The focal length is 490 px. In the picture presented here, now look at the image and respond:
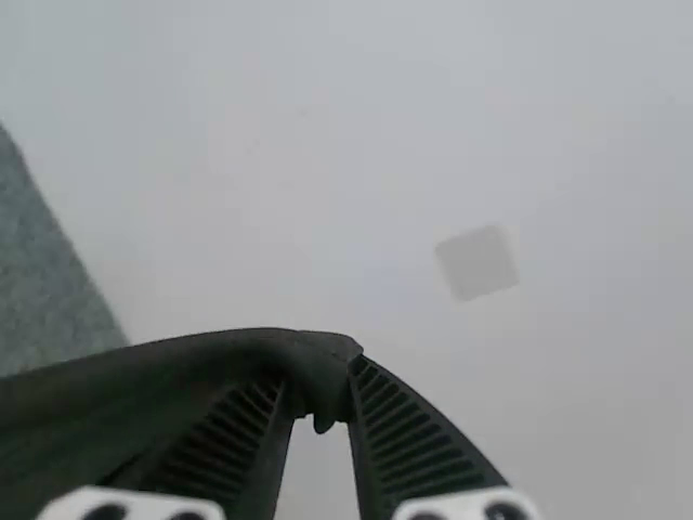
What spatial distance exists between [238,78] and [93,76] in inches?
5.59

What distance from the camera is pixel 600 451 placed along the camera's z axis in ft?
1.313

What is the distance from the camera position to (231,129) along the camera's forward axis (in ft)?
1.454

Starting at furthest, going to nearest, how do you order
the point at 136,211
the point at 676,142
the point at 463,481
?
1. the point at 136,211
2. the point at 676,142
3. the point at 463,481

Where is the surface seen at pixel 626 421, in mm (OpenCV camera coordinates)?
(215, 128, 390)

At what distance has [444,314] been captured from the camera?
417 millimetres

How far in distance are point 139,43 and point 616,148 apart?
16.49 inches

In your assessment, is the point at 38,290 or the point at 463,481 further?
the point at 38,290

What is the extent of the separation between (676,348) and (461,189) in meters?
0.205

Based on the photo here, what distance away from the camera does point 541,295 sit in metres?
0.397

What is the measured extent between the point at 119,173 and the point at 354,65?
0.246 metres

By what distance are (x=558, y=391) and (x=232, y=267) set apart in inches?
11.94

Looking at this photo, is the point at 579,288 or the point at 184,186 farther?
the point at 184,186

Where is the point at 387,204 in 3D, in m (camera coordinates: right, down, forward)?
(0.026, -0.049, 0.421)

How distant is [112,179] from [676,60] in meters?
0.492

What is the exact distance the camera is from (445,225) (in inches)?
16.16

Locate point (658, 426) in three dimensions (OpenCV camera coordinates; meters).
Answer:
(0.237, 0.130, 0.384)

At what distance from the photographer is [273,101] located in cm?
43.6

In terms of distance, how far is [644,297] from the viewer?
37.5cm

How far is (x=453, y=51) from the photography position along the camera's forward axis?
40.6 cm

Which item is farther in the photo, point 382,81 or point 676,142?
point 382,81

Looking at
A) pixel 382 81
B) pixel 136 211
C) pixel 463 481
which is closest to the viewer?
pixel 463 481

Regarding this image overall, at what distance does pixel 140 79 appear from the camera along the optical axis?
0.453m
